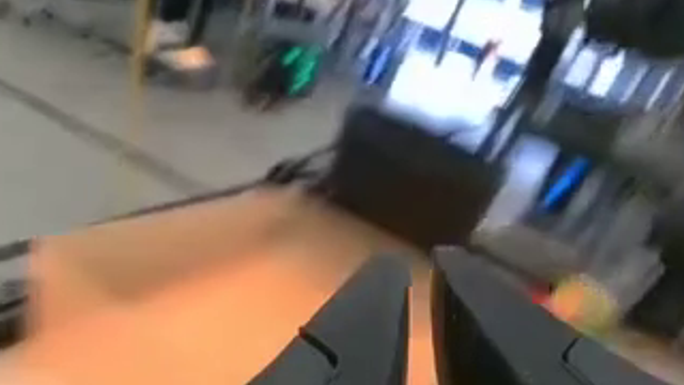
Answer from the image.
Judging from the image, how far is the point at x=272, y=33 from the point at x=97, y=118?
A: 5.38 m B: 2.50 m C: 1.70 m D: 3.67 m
C: 1.70 m
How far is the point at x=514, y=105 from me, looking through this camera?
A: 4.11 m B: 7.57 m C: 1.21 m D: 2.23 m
C: 1.21 m
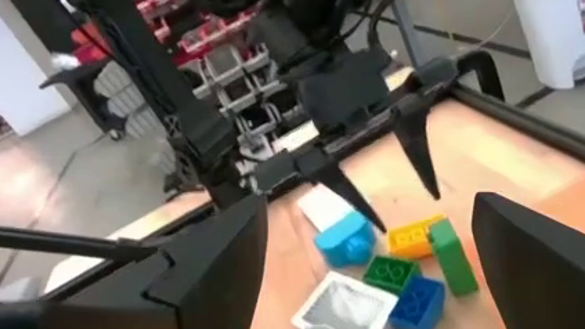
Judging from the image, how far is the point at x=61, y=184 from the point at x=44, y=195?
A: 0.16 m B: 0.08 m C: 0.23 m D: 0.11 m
C: 0.23 m
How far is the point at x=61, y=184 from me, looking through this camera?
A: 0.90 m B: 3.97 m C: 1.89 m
B: 3.97 m
